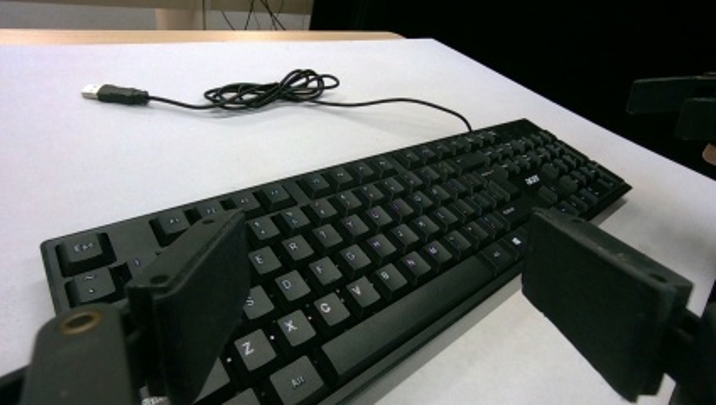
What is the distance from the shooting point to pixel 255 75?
0.383 m

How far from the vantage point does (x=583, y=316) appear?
77 mm

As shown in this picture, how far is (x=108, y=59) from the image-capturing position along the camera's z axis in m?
0.339

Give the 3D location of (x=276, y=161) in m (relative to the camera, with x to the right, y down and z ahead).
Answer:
(-0.062, -0.031, 0.278)

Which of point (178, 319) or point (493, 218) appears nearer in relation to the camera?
point (178, 319)

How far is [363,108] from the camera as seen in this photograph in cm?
37.9

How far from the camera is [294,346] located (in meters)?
0.151

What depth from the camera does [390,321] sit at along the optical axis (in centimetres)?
17.2

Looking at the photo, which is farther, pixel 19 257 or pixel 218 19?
pixel 218 19

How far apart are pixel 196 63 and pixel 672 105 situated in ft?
1.363

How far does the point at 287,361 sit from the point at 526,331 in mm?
138

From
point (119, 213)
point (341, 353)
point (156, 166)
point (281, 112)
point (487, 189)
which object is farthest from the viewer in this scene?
point (281, 112)

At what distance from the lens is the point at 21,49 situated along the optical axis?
1.039 feet

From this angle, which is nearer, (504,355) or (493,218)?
(504,355)

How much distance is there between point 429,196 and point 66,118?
26.3 centimetres

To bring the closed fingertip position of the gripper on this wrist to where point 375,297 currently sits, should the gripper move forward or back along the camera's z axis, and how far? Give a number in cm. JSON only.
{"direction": "forward", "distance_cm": 6.4}

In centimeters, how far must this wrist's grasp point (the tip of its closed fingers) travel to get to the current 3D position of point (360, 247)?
9.4

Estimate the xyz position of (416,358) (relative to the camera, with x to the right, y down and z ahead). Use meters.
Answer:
(0.029, 0.077, 0.181)

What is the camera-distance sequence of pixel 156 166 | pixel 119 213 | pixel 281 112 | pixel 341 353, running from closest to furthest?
pixel 341 353 < pixel 119 213 < pixel 156 166 < pixel 281 112

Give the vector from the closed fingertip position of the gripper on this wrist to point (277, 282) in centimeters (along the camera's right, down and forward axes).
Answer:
(-4.7, 3.0, 5.7)

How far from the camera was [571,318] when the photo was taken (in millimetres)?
80

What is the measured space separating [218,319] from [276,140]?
0.761 feet

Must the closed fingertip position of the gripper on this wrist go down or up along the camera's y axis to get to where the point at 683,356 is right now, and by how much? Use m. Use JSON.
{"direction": "down", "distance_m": 0.018}

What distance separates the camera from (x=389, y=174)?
0.264 m

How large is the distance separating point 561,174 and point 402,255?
0.207 meters

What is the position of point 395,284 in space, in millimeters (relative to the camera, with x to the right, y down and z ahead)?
(19, 42, 187)

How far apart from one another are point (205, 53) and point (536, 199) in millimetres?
364
